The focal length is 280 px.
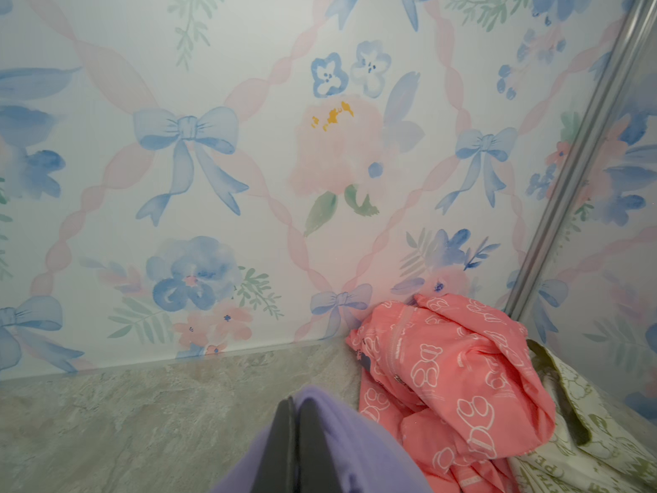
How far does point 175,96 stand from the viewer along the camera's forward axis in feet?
1.229

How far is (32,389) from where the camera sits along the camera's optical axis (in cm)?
37.9

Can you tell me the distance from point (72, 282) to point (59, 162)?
17.1cm

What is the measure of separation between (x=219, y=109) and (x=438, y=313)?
1.672 ft

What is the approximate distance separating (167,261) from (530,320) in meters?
0.881

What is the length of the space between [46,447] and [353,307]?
1.751 feet

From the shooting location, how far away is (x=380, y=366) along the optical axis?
0.472 metres

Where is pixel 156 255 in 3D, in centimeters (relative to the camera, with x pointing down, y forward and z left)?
(1.5, 43.2, 28.3)

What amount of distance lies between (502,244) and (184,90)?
29.15 inches

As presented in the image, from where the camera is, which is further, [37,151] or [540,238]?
[540,238]

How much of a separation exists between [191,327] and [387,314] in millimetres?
373

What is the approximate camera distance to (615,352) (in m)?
0.655

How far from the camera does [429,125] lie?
547 millimetres

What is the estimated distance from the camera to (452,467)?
1.266 feet

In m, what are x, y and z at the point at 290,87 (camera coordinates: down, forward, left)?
(-0.225, 0.431, 0.062)

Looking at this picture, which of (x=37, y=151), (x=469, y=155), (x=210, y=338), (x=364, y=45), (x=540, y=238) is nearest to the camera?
(x=37, y=151)

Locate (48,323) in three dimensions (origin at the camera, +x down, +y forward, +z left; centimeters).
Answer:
(11.5, 39.9, 44.9)

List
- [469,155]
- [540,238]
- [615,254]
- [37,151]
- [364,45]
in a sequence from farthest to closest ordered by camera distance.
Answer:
[540,238] → [615,254] → [469,155] → [364,45] → [37,151]

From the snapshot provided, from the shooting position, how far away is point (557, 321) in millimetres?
750

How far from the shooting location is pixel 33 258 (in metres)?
0.364

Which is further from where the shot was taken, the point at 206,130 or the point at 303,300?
the point at 303,300

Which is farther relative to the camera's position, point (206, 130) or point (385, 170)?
point (385, 170)

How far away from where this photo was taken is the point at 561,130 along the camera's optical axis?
2.194ft
